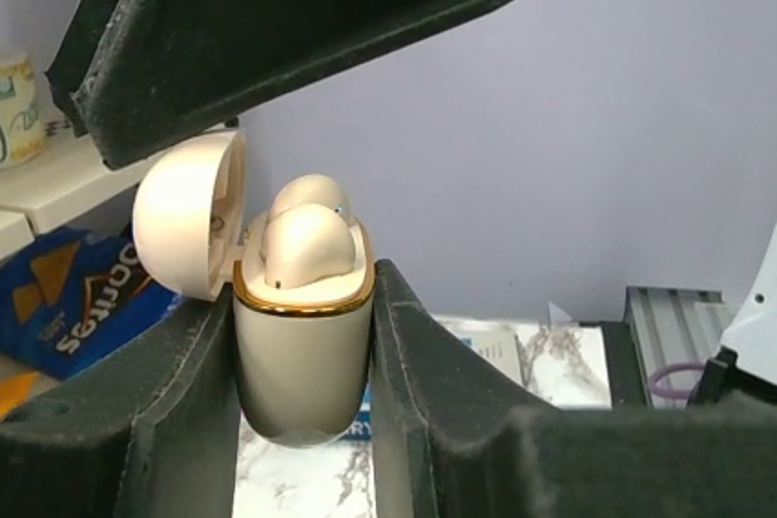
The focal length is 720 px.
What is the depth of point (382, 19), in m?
0.133
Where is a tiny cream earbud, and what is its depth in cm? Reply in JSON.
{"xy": [307, 239], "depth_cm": 11.9}
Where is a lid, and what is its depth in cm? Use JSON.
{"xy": [190, 199], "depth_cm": 11.5}
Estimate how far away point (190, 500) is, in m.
0.078
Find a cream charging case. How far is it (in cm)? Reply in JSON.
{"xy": [303, 336], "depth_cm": 11.4}
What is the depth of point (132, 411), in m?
0.075
